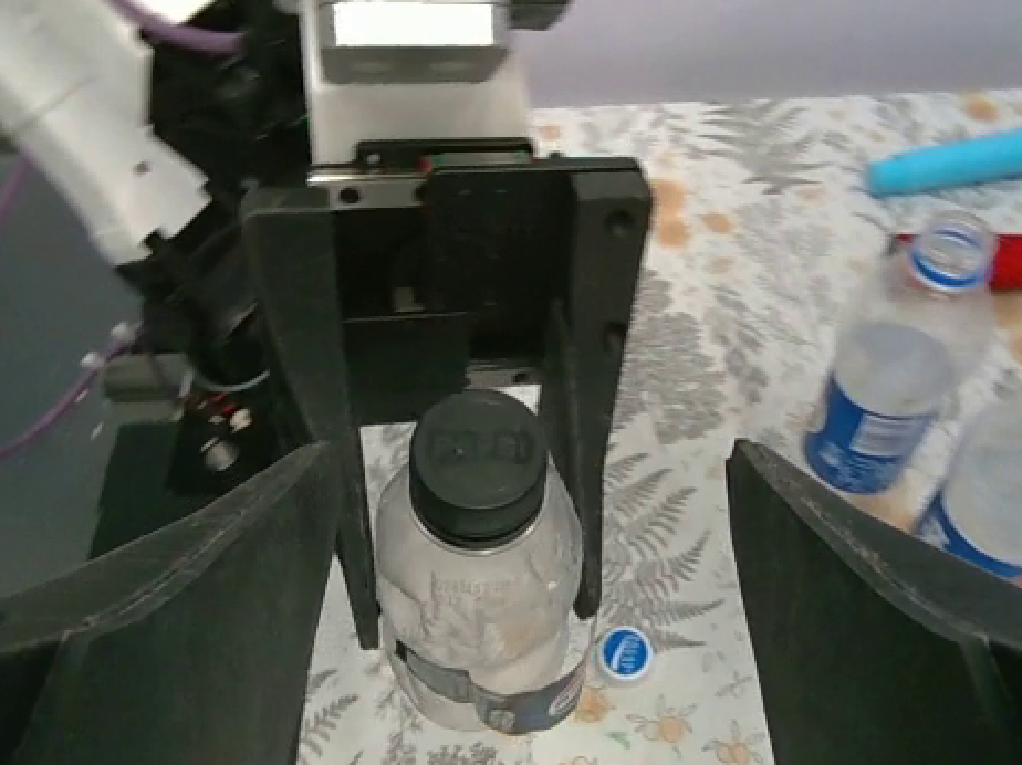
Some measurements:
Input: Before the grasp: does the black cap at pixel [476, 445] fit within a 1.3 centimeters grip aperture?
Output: no
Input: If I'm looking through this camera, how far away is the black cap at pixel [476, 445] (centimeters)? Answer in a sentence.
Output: Looking through the camera, the black cap at pixel [476, 445] is about 18.1 centimeters away.
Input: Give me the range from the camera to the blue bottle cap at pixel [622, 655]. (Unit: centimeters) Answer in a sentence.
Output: The blue bottle cap at pixel [622, 655] lies at roughly 46.3 centimeters from the camera.
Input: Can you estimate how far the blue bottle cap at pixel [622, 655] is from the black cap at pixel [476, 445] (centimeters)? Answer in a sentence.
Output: The black cap at pixel [476, 445] and the blue bottle cap at pixel [622, 655] are 32.1 centimeters apart.
